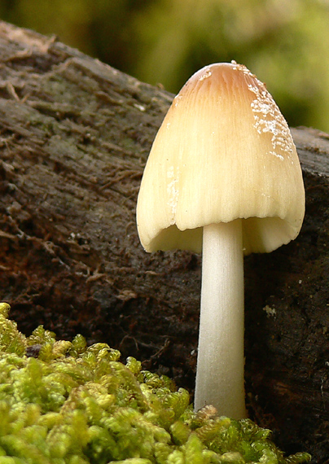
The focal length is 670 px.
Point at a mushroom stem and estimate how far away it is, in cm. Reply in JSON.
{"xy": [222, 321], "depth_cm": 10.4}
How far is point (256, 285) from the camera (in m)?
0.12
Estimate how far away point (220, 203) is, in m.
0.09
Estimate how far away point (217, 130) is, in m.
0.10
